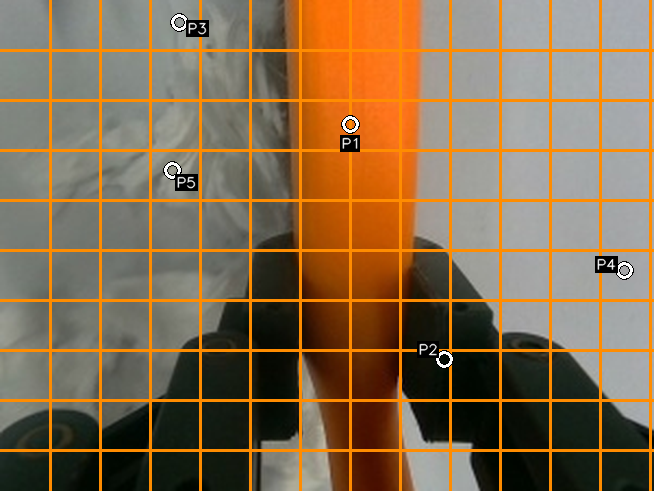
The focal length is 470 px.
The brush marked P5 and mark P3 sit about 4.5 cm from each other.
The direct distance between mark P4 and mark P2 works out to 13.7 cm.
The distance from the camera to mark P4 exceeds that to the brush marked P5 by 3.0 cm.
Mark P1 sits 8.2 cm from the camera.
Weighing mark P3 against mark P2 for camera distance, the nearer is mark P2.
